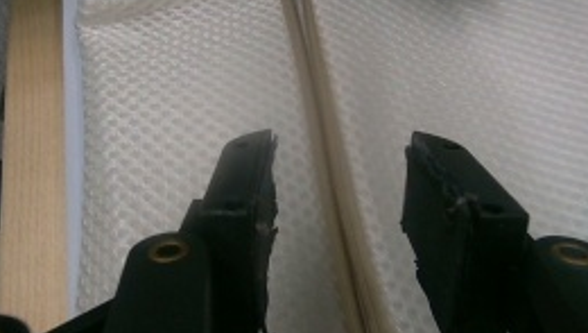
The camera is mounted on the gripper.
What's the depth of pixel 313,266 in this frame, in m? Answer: 0.137 meters
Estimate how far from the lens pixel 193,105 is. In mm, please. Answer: 151 millimeters
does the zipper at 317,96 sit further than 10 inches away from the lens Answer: No
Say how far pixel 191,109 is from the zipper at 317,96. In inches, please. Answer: 1.6 inches
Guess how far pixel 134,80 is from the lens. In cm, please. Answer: 15.3 centimeters
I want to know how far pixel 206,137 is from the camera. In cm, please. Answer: 14.8 centimeters
